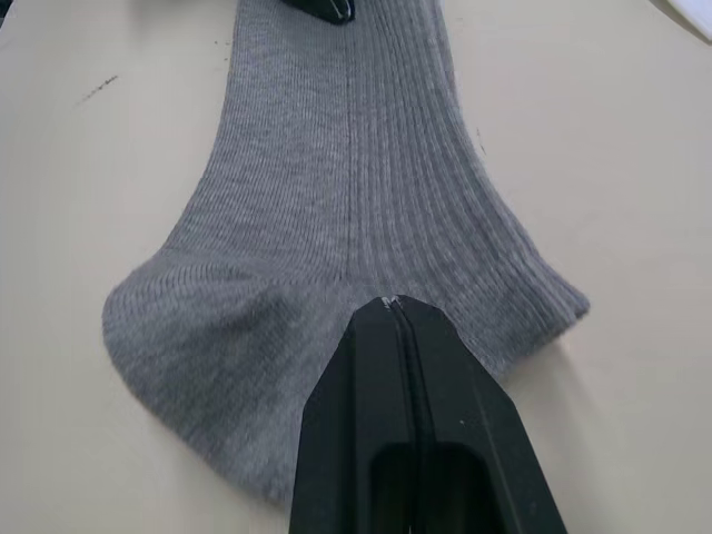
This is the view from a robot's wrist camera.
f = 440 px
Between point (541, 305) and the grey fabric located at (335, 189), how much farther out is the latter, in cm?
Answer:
3.0
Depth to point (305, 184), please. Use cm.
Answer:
12.1
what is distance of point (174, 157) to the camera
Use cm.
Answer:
12.5
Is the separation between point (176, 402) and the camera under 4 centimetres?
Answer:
no
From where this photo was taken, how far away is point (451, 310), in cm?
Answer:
9.7
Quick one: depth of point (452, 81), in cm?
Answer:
13.8
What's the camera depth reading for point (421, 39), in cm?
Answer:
14.8
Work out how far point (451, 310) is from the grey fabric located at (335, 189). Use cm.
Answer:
4.7
